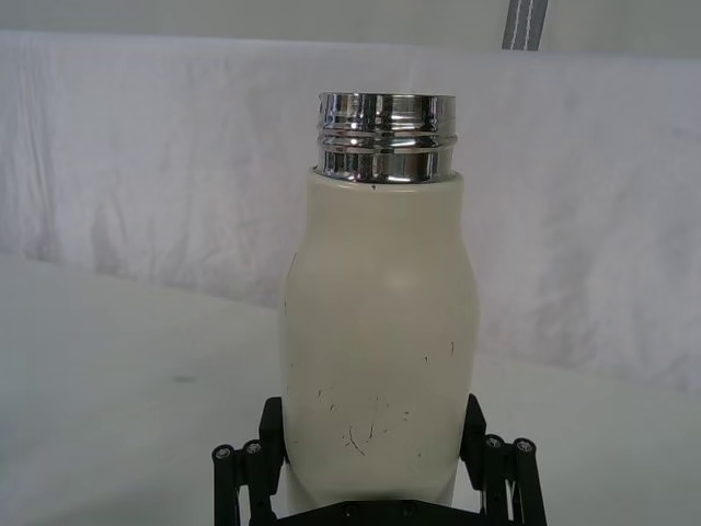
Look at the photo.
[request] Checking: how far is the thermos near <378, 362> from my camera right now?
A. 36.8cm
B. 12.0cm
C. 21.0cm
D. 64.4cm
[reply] B. 12.0cm
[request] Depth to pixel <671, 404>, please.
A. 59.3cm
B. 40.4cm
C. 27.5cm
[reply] B. 40.4cm
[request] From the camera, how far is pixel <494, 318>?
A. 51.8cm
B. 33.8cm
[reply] A. 51.8cm
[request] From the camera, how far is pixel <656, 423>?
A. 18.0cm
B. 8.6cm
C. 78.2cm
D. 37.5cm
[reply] D. 37.5cm
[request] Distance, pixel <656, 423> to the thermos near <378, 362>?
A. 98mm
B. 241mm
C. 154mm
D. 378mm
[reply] D. 378mm
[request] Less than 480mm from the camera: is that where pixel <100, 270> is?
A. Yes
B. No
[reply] B. No
